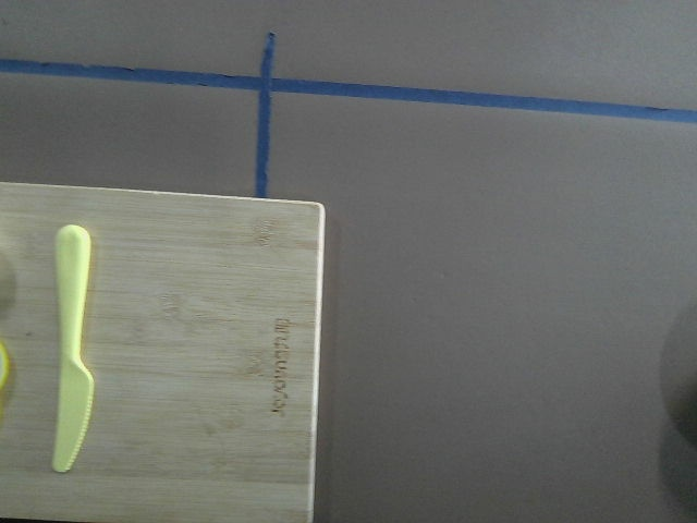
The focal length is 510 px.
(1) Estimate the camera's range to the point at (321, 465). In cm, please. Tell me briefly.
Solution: From the lens, the point at (321, 465) is about 38.0 cm away.
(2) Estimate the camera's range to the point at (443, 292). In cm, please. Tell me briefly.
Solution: From the lens, the point at (443, 292) is about 38.5 cm away.
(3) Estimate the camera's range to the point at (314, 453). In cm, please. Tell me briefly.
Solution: From the lens, the point at (314, 453) is about 37.3 cm away.
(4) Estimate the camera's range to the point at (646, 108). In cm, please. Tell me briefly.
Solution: From the lens, the point at (646, 108) is about 39.2 cm away.
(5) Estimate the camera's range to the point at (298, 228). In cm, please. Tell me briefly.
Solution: From the lens, the point at (298, 228) is about 36.9 cm away.
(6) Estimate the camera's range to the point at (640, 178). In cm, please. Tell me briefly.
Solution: From the lens, the point at (640, 178) is about 39.2 cm away.
